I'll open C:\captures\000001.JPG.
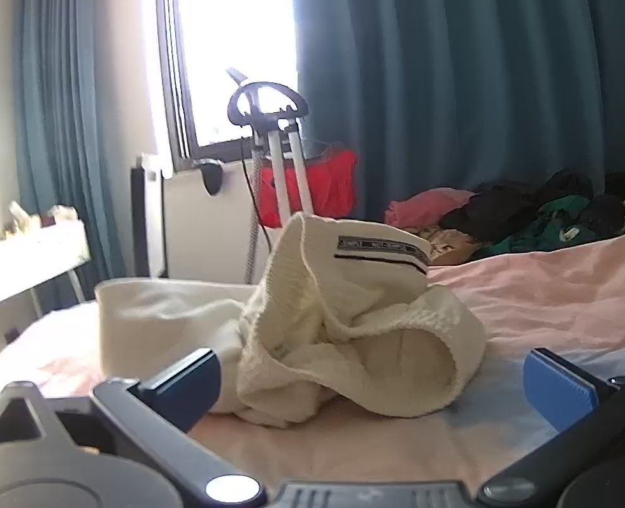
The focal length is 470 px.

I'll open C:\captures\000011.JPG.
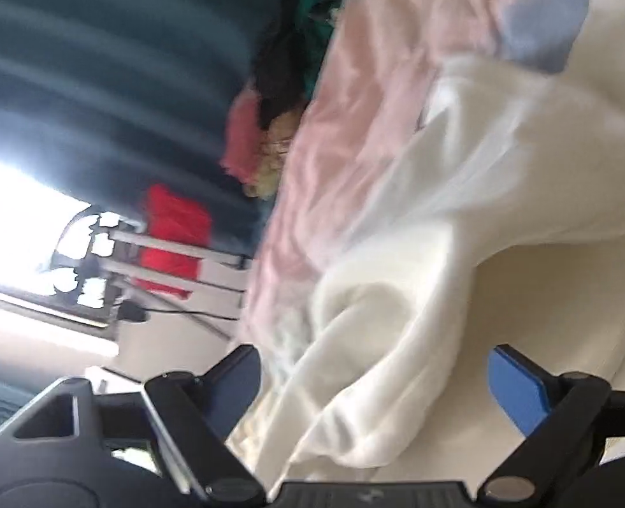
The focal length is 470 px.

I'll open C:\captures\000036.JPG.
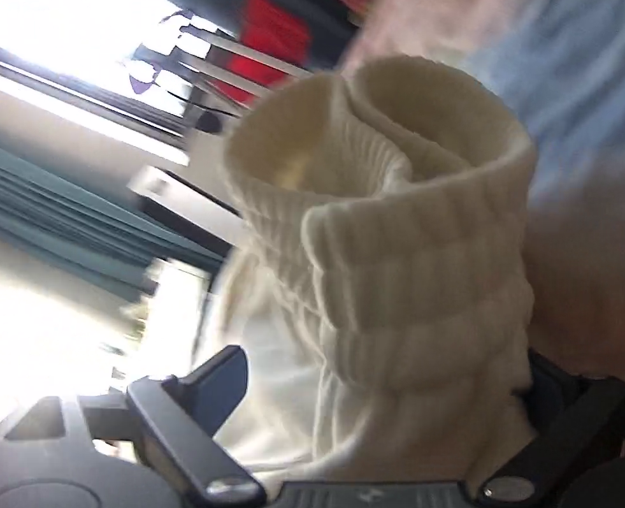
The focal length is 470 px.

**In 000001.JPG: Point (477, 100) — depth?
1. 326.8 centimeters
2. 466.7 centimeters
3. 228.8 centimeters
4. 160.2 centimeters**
4

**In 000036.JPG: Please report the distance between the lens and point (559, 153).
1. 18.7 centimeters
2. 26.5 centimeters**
1

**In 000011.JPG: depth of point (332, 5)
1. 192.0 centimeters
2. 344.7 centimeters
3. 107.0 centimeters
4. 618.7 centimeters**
3

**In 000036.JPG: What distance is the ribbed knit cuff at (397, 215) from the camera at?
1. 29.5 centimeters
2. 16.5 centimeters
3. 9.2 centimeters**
3

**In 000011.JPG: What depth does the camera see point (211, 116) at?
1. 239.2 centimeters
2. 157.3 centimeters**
2

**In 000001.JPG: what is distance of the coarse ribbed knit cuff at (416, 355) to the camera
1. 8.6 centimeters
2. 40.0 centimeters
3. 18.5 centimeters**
2

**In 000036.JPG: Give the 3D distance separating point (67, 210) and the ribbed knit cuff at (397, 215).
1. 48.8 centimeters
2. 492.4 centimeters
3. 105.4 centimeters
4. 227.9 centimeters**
4

